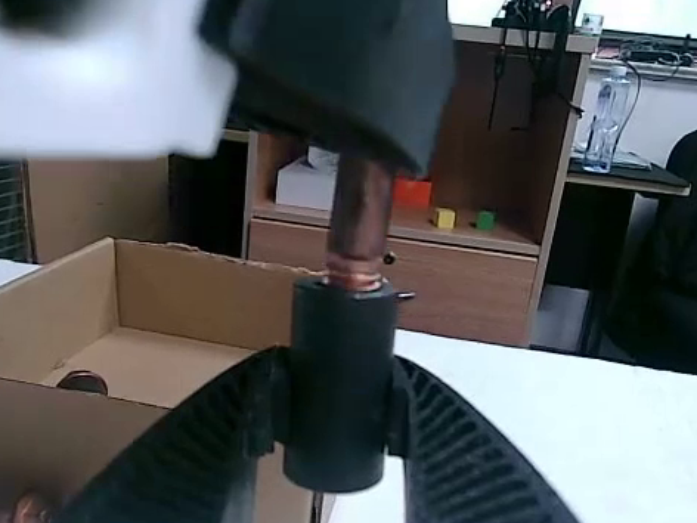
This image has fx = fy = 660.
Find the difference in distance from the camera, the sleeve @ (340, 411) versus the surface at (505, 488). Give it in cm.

3

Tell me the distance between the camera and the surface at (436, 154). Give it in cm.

141

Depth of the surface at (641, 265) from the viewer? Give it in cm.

185

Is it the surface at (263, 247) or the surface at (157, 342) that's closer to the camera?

surface at (157, 342)

